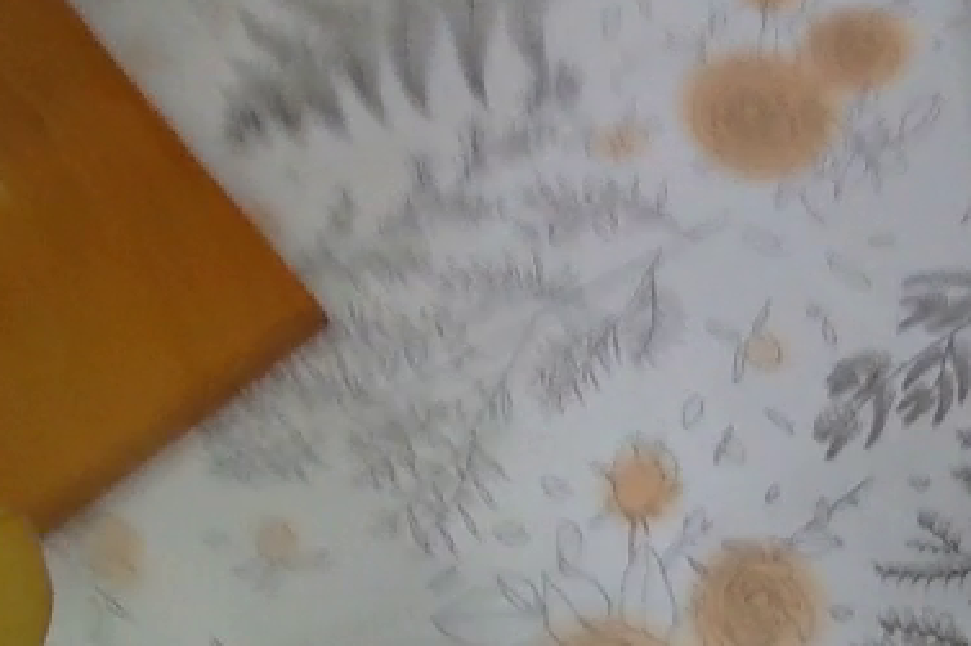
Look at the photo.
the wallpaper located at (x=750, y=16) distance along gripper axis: 24.9 centimetres.
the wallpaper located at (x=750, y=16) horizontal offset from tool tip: 7.0 centimetres to the right.
